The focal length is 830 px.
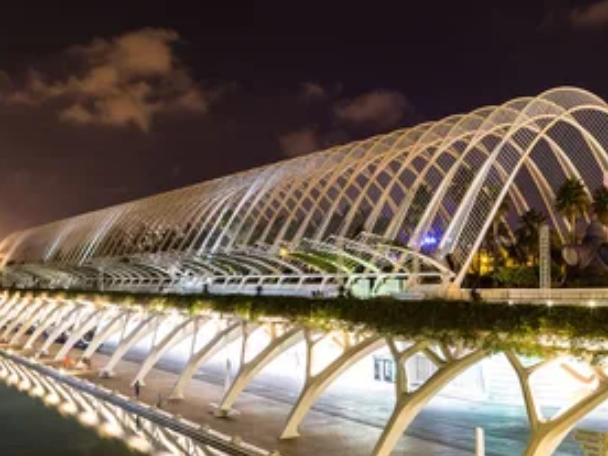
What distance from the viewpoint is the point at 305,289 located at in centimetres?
3950

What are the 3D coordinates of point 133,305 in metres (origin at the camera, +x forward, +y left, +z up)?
(33.62, 6.87, -3.14)

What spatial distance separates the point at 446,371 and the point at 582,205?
40590mm

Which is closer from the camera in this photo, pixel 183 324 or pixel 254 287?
pixel 183 324

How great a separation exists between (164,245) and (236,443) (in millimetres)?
51611

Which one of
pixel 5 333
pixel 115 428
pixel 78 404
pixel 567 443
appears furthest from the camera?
pixel 5 333

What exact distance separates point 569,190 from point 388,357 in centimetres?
2750

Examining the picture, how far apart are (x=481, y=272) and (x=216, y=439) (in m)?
35.7

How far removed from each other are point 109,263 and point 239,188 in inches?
526

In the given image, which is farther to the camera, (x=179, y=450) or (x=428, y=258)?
(x=428, y=258)

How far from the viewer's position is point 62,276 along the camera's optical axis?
2823 inches

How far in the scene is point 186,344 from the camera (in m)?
44.3

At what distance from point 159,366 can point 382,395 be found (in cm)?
1414

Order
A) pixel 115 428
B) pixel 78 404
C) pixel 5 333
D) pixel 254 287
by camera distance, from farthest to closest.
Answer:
1. pixel 5 333
2. pixel 254 287
3. pixel 78 404
4. pixel 115 428

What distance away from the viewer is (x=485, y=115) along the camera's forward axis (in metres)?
41.4

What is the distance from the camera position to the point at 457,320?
14.5 meters

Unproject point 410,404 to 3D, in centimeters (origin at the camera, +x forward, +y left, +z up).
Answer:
(1643, -215, -355)

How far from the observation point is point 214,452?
65.7ft

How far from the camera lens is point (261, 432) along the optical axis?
21.4 m

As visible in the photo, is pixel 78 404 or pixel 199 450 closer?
pixel 199 450

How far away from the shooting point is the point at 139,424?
24.2m

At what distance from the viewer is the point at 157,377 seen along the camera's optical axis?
33297 mm

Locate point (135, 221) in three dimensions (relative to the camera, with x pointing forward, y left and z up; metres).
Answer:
(80.32, 16.08, 0.53)
